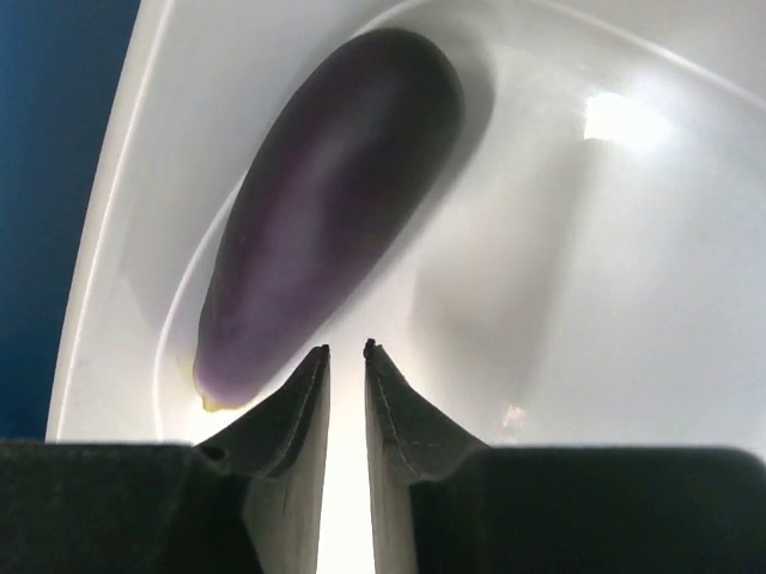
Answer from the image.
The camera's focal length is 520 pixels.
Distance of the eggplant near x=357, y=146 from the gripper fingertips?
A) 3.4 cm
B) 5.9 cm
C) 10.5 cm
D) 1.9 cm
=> B
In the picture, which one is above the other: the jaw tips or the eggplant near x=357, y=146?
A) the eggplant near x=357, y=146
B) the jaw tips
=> A
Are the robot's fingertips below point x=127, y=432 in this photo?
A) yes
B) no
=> B
